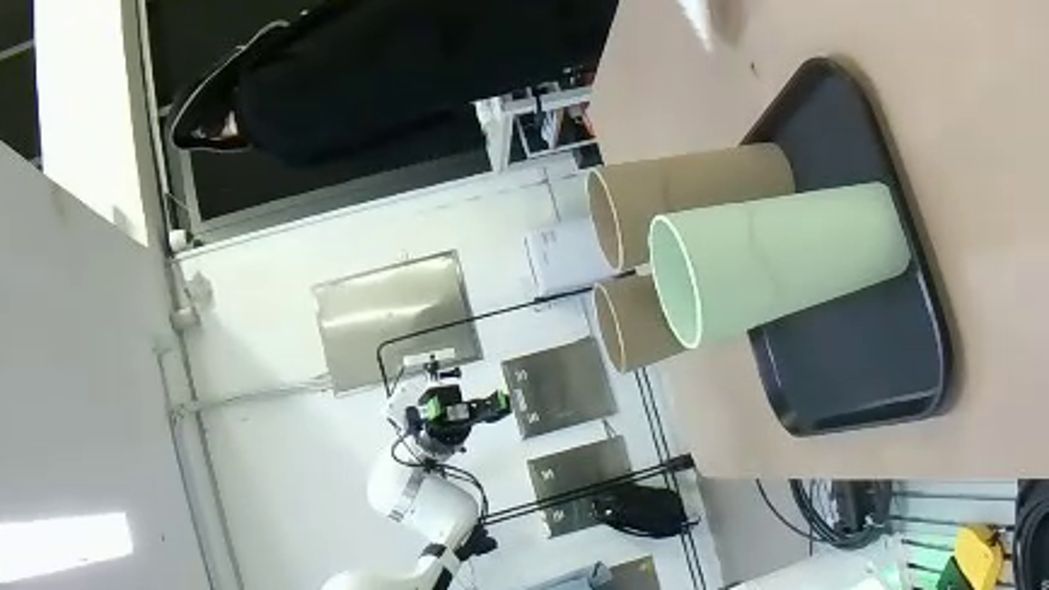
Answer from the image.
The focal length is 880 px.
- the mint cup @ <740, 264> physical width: 7 cm.
